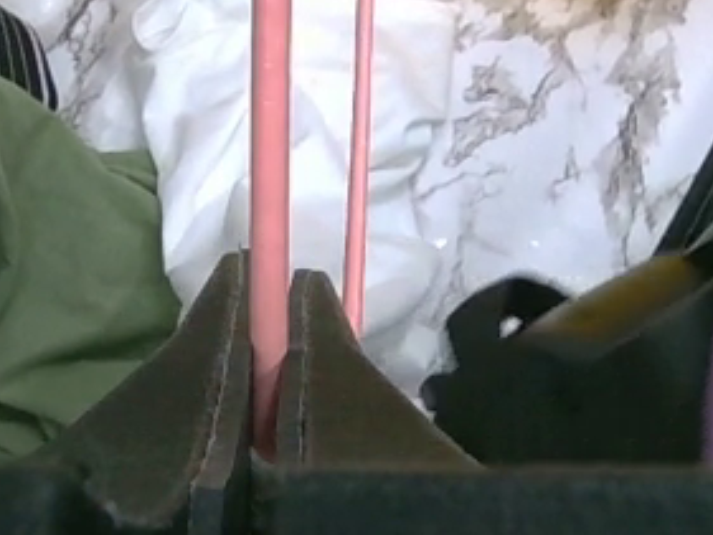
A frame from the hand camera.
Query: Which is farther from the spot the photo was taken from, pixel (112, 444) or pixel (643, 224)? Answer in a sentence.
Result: The farther one is pixel (643, 224).
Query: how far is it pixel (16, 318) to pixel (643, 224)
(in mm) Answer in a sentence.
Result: They're about 320 mm apart.
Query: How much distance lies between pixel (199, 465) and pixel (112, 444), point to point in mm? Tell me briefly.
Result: Best guess: 9 mm.
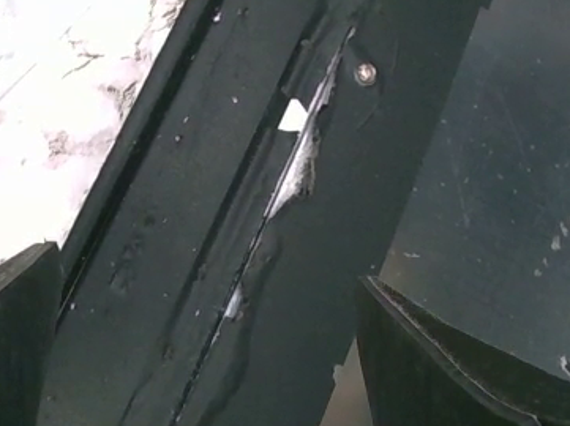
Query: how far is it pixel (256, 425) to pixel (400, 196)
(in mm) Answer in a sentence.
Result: They're about 125 mm apart.
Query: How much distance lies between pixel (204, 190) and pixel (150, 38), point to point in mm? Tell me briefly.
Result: Best guess: 67 mm.
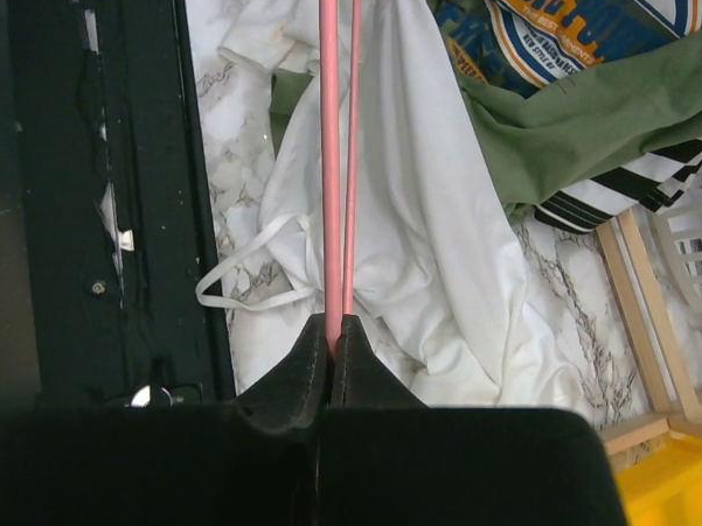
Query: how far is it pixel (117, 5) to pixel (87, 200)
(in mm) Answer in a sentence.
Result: They're about 166 mm apart.
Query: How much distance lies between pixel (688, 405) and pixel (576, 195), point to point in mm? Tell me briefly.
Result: Best guess: 204 mm.
